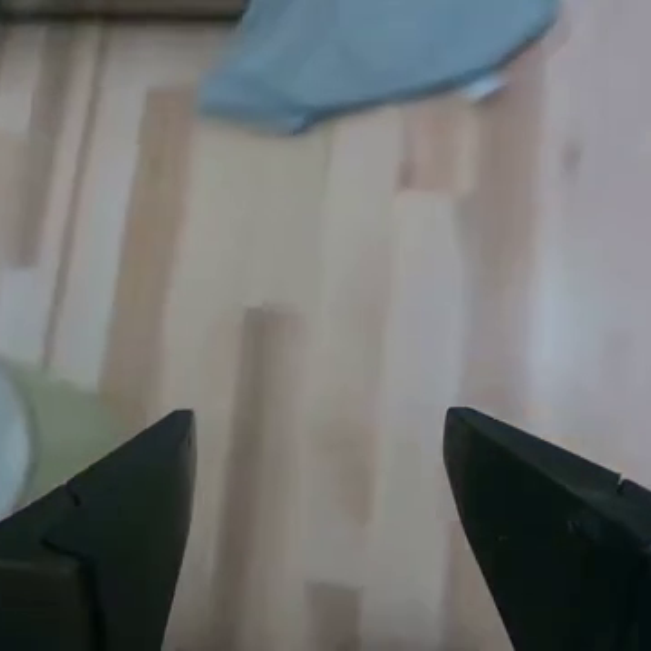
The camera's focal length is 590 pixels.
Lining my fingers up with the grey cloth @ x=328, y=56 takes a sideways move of 3.0 cm right.
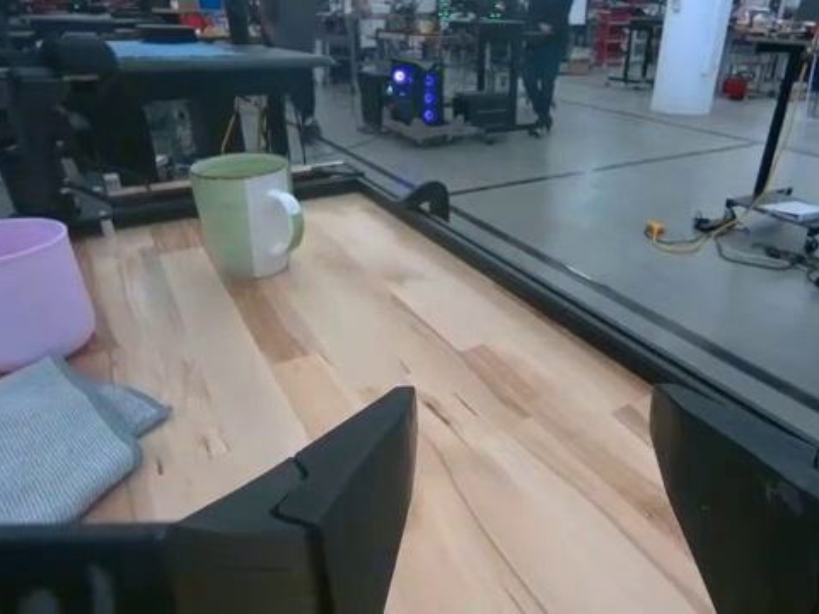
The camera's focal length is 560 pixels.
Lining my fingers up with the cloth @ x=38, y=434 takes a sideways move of 27.1 cm left.
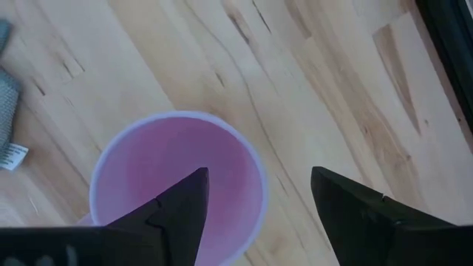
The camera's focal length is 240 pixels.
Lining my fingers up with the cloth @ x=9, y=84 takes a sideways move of 18.2 cm left.
